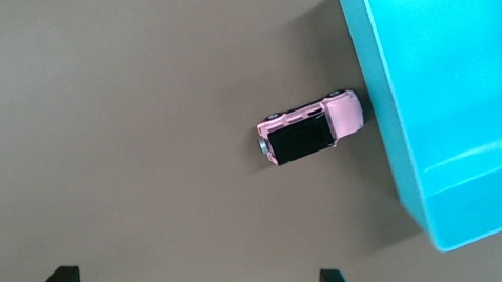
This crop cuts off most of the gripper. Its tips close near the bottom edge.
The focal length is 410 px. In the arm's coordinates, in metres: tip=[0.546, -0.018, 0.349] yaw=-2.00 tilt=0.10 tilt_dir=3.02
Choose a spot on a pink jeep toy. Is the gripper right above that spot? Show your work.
Pink jeep toy: at (309, 129)
Going straight down, the gripper lands at: (209, 117)
Offset right in the image ≈ 0.117 m
Offset up in the image ≈ -0.008 m
Image right, in the arm's axes = (cos(yaw), sin(yaw)) = (cos(-2.00), sin(-2.00)) = (-0.416, -0.909)
Image up, in the arm's axes = (-sin(yaw), cos(yaw)) = (0.909, -0.416)
Move = offset right · image right + offset up · image up = 0.117 · (-0.416, -0.909) + (-0.008) · (0.909, -0.416) = (-0.056, -0.103) m
New position = tip + move = (0.546, -0.018) + (-0.056, -0.103) = (0.490, -0.121) m
Length of the move = √((-0.056)² + (-0.103)²) = 0.117 m
Lined up (within 0.02 m)? 0.117 ≥ 0.02, so no
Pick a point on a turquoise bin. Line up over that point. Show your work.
Turquoise bin: at (384, 127)
Going straight down, the gripper lands at: (209, 117)
Offset right in the image ≈ 0.213 m
Offset up in the image ≈ -0.011 m
Image right, in the arm's axes = (cos(yaw), sin(yaw)) = (cos(-2.00), sin(-2.00)) = (-0.416, -0.909)
Image up, in the arm's axes = (-sin(yaw), cos(yaw)) = (0.909, -0.416)
Move = offset right · image right + offset up · image up = 0.213 · (-0.416, -0.909) + (-0.011) · (0.909, -0.416) = (-0.099, -0.189) m
New position = tip + move = (0.546, -0.018) + (-0.099, -0.189) = (0.447, -0.207) m
Length of the move = √((-0.099)² + (-0.189)²) = 0.213 m
Lined up before moving (within 0.02 m)? 0.213 ≥ 0.02, so no
